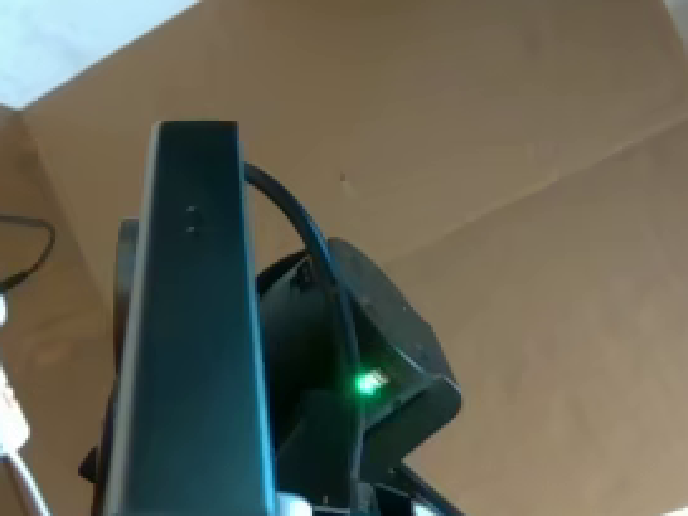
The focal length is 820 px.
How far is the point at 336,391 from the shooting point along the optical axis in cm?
25.0

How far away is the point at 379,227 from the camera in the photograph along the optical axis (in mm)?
1041

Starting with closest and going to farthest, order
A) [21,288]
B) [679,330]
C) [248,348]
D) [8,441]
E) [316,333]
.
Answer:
[248,348]
[316,333]
[8,441]
[21,288]
[679,330]

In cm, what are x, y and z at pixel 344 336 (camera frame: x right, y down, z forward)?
(-0.1, 2.4, 25.1)

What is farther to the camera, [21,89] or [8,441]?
[21,89]

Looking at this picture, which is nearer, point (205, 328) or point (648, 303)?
point (205, 328)

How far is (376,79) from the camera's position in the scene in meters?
1.040

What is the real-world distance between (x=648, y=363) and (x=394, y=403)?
2.732ft

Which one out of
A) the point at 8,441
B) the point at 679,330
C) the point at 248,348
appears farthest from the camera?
the point at 679,330

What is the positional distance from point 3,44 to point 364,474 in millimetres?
798

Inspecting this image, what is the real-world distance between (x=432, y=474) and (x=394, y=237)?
0.296 m

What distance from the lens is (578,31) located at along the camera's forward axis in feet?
3.347

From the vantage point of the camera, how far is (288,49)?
1.051 meters

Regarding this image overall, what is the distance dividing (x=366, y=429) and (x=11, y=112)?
970mm

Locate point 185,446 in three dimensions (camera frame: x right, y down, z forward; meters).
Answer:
(-0.015, 0.018, 0.077)

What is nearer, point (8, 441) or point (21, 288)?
point (8, 441)

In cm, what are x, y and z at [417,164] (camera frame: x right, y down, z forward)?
(8.4, -11.4, 103.6)

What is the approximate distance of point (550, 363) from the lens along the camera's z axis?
1.024m

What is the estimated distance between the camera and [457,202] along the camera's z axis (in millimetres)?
1032

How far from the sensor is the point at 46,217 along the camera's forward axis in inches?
40.47

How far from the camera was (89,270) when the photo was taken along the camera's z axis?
1091 mm

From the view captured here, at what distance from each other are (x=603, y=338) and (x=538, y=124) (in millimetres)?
264

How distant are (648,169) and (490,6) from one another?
267 millimetres
